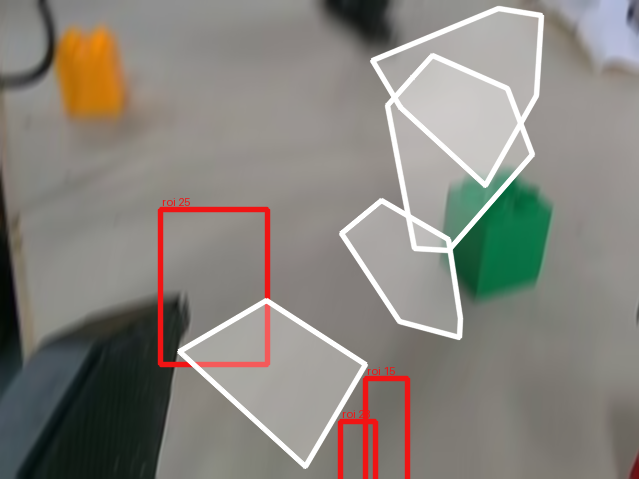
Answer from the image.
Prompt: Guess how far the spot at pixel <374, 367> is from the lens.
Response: 0.238 m

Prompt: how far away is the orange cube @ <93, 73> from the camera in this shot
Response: 0.403 m

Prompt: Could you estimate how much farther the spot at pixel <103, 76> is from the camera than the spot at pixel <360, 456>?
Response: 0.200 m

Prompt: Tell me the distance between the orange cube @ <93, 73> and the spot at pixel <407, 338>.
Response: 0.262 m

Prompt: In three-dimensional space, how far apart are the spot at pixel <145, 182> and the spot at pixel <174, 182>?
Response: 0.015 m

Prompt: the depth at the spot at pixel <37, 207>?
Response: 0.336 m

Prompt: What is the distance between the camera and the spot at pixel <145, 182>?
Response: 0.353 m

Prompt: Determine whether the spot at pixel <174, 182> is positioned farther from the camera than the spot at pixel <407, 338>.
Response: Yes

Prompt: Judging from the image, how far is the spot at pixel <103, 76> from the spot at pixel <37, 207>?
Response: 0.107 m

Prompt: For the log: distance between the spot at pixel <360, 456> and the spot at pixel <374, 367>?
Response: 0.039 m

